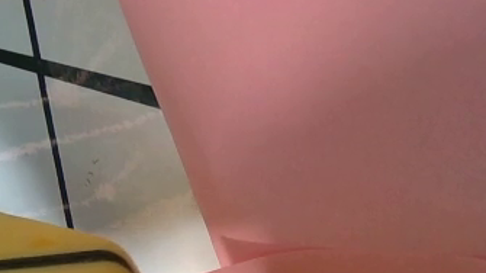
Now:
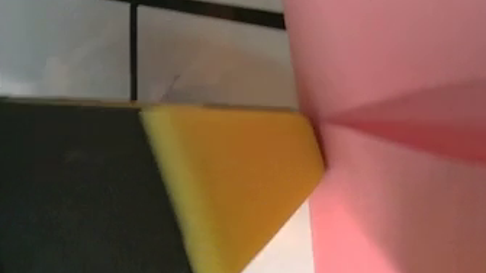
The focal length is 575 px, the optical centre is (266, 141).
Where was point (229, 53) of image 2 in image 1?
[147, 143]
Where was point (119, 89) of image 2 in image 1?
[46, 172]
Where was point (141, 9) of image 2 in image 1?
[49, 81]
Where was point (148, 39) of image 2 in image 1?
[62, 118]
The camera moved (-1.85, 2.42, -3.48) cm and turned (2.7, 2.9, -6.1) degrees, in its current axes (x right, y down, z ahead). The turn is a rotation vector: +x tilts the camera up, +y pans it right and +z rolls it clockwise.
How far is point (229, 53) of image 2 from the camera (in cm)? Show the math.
Same point in image 1: (147, 143)
Lens distortion: small
Corrected for the turn = (147, 143) rotated by (-2.7, -2.9, 6.1) degrees = (115, 156)
Parallax in x = 115 - 229 = -114 px
Pixels from centre = 115 - 266 = -151 px
Depth = (focal length · move right - pixels from centre · move ahead) / parallax = (575 · (-1.85) - (-151) · (-3.48)) / (-114) = (-1063.75 - 525.48) / (-114) = -1589.23 / (-114) = 13.9 cm
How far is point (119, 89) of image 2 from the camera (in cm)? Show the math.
Same point in image 1: (46, 172)
Lens distortion: small
Corrected for the turn = (46, 172) rotated by (-2.7, -2.9, 6.1) degrees = (8, 174)
Parallax in x = 8 - 119 = -111 px
Pixels from centre = 8 - 266 = -258 px
Depth = (focal length · move right - pixels from centre · move ahead) / parallax = (575 · (-1.85) - (-258) · (-3.48)) / (-111) = (-1063.75 - 897.84) / (-111) = -1961.59 / (-111) = 17.7 cm
